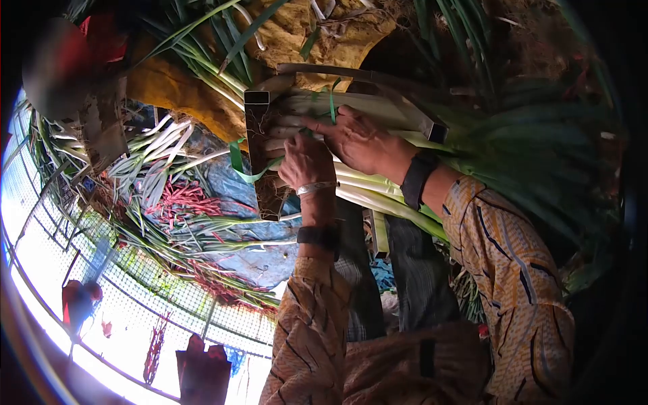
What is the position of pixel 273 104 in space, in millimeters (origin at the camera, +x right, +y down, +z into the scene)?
(-77, -152, 311)

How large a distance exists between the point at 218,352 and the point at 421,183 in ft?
5.892

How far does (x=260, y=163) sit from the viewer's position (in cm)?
36.1

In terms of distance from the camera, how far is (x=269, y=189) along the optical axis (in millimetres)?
400

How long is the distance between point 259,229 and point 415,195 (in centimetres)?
89.5

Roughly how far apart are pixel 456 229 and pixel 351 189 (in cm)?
25.0

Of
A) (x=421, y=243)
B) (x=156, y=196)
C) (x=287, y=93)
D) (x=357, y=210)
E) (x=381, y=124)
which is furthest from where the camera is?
(x=156, y=196)

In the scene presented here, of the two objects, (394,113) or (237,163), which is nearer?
(394,113)

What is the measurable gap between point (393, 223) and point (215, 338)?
5.596 ft

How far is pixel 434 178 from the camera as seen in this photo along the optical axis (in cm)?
19.3

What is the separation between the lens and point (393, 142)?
0.236m

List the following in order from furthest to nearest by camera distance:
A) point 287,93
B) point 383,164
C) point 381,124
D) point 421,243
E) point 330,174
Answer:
point 421,243 → point 287,93 → point 330,174 → point 381,124 → point 383,164

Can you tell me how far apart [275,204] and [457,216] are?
13.64 inches

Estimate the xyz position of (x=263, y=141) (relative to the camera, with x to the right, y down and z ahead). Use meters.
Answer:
(-0.100, -0.098, 0.350)

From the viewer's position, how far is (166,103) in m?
0.526

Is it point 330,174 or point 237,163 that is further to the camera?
point 237,163

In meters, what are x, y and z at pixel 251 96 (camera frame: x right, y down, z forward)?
(-0.099, -0.146, 0.265)

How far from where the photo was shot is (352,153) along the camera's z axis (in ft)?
0.896

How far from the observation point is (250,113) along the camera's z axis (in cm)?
29.1

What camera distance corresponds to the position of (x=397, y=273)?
1.623 ft

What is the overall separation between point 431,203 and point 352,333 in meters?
0.354

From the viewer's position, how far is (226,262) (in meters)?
1.249
